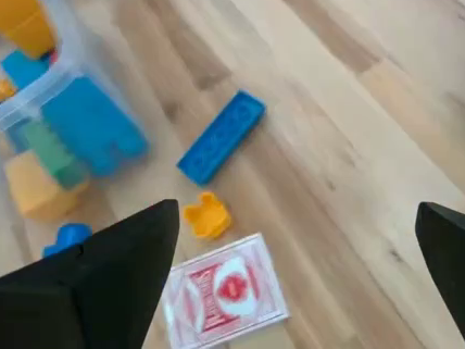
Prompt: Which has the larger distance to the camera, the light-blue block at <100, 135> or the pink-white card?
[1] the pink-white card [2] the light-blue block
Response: [2]

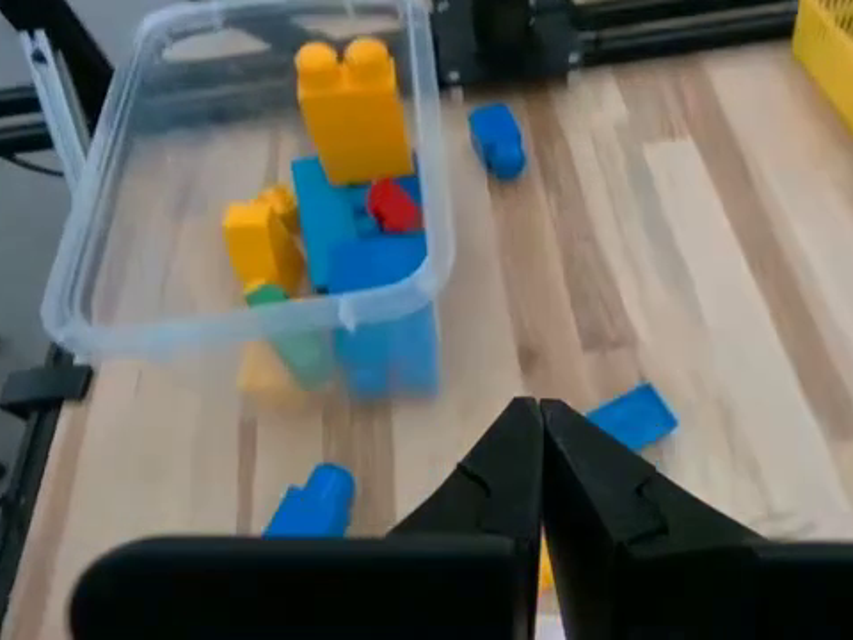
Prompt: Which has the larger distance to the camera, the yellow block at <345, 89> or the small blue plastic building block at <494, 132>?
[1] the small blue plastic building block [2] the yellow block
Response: [1]

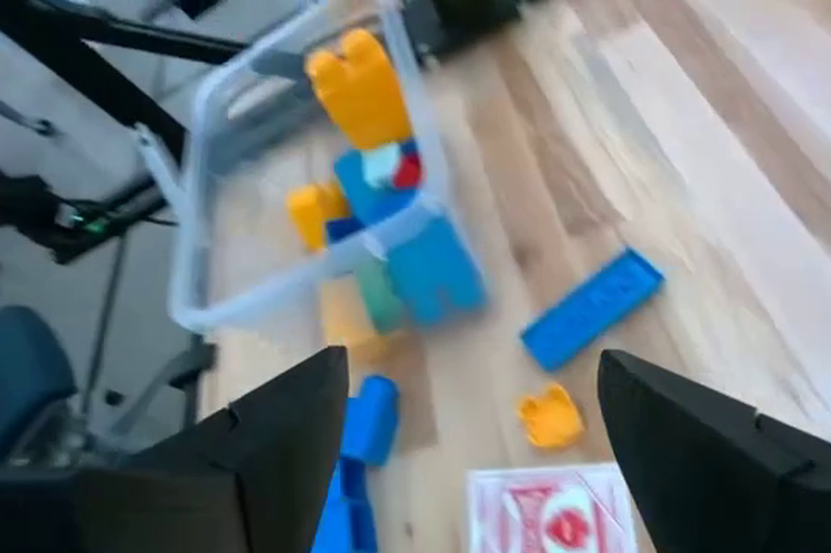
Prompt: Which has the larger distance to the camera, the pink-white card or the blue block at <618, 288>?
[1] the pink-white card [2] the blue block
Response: [2]

